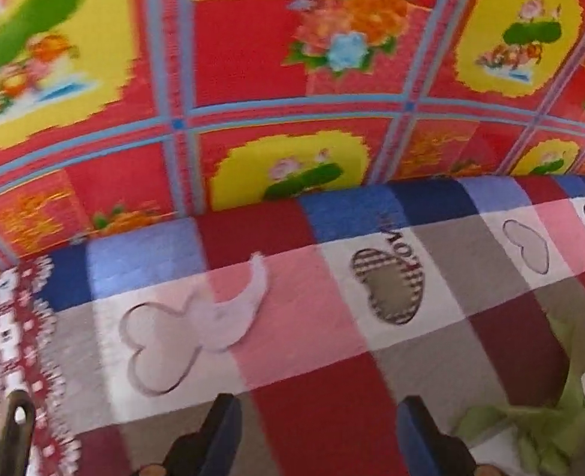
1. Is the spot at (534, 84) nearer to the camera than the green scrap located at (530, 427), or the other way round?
green scrap located at (530, 427)
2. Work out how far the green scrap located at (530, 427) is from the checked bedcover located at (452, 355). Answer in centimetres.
7.0
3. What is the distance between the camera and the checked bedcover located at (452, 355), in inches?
8.1
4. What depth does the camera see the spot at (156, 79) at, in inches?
6.4
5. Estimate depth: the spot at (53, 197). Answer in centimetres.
19.3
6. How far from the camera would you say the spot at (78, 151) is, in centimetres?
17.7
